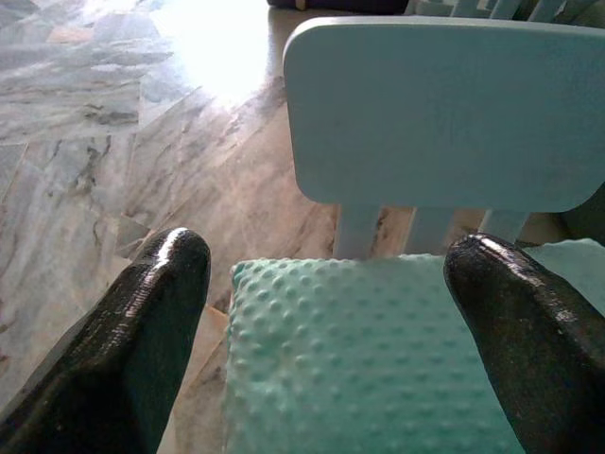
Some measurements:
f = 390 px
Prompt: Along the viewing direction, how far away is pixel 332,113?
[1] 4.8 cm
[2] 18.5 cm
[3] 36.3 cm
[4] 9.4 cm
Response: 3

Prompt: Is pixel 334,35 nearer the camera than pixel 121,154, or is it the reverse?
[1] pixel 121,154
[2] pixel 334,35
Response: 2

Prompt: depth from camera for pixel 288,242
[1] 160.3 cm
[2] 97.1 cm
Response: 2

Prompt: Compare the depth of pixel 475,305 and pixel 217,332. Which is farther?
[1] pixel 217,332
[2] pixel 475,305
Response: 1

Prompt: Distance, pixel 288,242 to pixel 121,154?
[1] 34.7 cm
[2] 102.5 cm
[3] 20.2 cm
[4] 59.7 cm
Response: 4

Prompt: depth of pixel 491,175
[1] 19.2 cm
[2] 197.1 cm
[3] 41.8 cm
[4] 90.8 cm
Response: 3

